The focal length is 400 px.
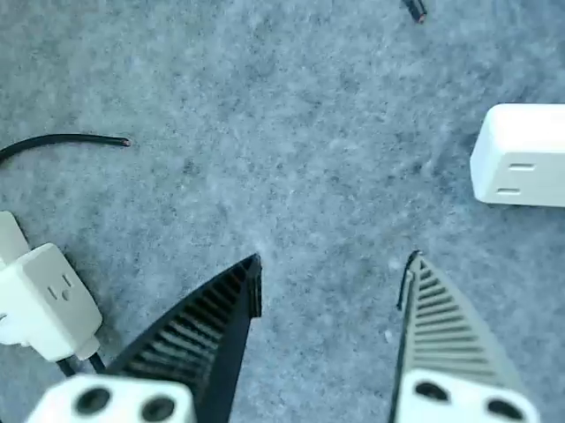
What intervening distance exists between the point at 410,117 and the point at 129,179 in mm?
129

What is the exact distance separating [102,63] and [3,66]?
2.30 inches

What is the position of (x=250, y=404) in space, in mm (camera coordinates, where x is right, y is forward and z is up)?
(-15, 189, -91)

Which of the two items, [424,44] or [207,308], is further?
[424,44]

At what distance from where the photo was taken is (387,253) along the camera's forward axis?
162 mm

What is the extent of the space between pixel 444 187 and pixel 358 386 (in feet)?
0.303

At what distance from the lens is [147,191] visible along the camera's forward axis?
0.188 m

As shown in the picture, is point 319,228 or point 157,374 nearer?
point 157,374

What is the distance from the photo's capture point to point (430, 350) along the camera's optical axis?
0.282 ft

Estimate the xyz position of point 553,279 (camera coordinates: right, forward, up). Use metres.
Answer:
(0.101, 0.148, -0.025)

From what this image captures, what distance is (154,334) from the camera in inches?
3.61

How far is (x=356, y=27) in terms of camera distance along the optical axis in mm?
154

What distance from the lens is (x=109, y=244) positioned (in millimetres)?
197

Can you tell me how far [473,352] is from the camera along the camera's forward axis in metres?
0.085

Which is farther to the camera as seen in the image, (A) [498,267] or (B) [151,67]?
(B) [151,67]

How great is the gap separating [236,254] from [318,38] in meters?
0.097

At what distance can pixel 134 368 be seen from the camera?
83 mm

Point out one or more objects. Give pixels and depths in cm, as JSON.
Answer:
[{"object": "grey desk", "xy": [291, 106], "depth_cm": 16.5}]
